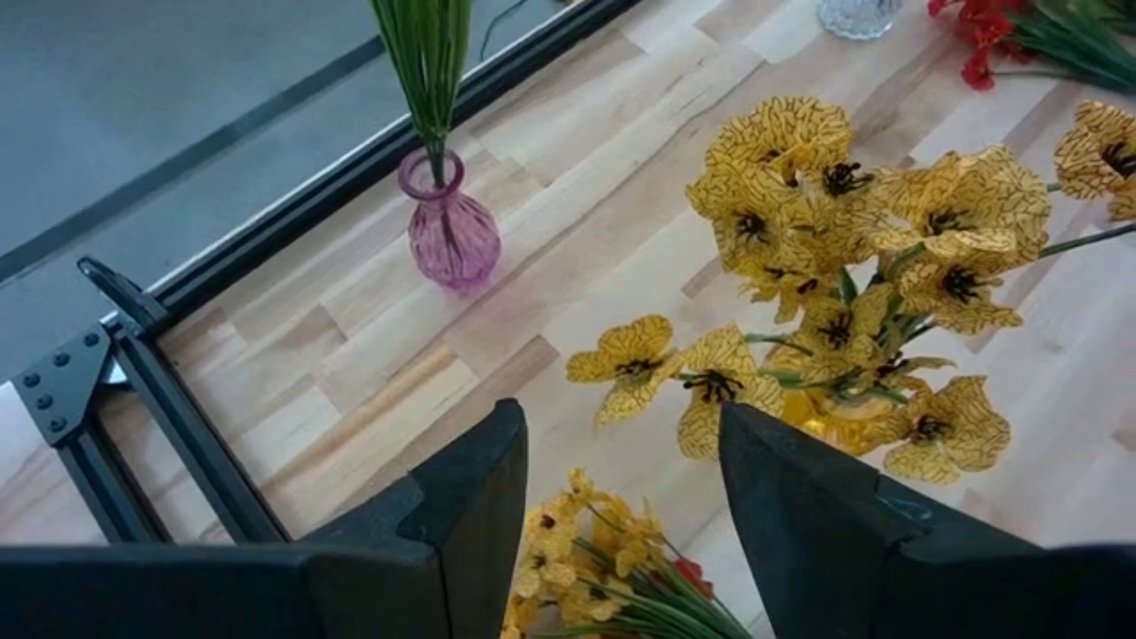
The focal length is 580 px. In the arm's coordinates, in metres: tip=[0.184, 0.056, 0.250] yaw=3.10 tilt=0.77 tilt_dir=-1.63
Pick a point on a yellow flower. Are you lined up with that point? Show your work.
Yellow flower: pixel (632, 361)
Where the gripper would land if lowered straight down: (586, 531)
Offset right in the picture ≈ 0.005 m
Offset up in the picture ≈ 0.022 m
Picture right, in the arm's axes = (cos(yaw), sin(yaw)) = (cos(3.10), sin(3.10)) = (-0.999, 0.042)
Picture up, in the arm's axes = (-sin(yaw), cos(yaw)) = (-0.042, -0.999)
Move = offset right · picture right + offset up · picture up = 0.005 · (-0.999, 0.042) + 0.022 · (-0.042, -0.999) = (-0.006, -0.022) m
New position = tip + move = (0.184, 0.056) + (-0.006, -0.022) = (0.178, 0.034) m
Distance to move = √((-0.006)² + (-0.022)²) = 0.023 m
Lined up (within 0.02 m)? 0.023 ≥ 0.02, so no
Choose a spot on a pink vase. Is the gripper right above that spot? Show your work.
Pink vase: pixel (455, 238)
Where the gripper would land if lowered straight down: (586, 531)
Offset right in the picture ≈ -0.082 m
Offset up in the picture ≈ 0.170 m
Picture right, in the arm's axes = (cos(yaw), sin(yaw)) = (cos(3.10), sin(3.10)) = (-0.999, 0.042)
Picture up, in the arm's axes = (-sin(yaw), cos(yaw)) = (-0.042, -0.999)
Move = offset right · picture right + offset up · picture up = -0.082 · (-0.999, 0.042) + 0.170 · (-0.042, -0.999) = (0.075, -0.173) m
New position = tip + move = (0.184, 0.056) + (0.075, -0.173) = (0.259, -0.117) m
Distance to move = √(0.075² + (-0.173)²) = 0.189 m
Lined up (within 0.02 m)? 0.189 ≥ 0.02, so no
